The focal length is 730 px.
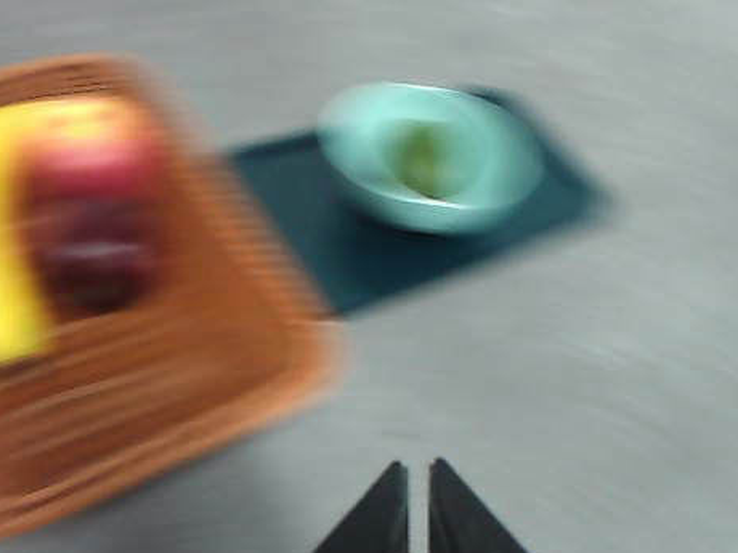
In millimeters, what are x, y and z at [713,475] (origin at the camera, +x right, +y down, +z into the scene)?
(204, 118, 418)

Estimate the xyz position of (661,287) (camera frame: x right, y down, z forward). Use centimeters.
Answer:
(21.0, 0.8, 51.0)

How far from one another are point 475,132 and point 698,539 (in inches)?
12.10

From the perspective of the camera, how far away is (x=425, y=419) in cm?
41.9

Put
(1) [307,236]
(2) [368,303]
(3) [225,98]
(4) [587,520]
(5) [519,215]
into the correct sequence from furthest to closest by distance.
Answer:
(3) [225,98] > (5) [519,215] > (1) [307,236] > (2) [368,303] > (4) [587,520]

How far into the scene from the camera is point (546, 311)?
1.585 ft

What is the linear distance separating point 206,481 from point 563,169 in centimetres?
36.4

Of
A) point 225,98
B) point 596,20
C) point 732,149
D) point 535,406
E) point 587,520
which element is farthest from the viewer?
point 596,20

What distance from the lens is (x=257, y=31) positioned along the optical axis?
64.3 cm

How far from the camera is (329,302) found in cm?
46.2

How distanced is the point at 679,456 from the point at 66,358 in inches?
14.05

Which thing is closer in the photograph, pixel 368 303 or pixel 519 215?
pixel 368 303

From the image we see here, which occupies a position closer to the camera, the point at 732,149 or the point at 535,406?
the point at 535,406

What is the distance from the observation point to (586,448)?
1.376 ft

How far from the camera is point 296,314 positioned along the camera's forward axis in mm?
390

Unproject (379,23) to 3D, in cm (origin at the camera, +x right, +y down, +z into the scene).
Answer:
(1.0, -23.0, 67.5)

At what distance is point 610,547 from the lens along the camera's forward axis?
38.2 centimetres

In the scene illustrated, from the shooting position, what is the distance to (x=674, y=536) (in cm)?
39.0

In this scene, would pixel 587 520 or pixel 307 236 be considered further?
pixel 307 236

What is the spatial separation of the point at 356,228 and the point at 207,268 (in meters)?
0.110

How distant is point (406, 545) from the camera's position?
107 millimetres

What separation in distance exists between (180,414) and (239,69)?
31.8 cm

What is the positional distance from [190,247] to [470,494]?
383mm
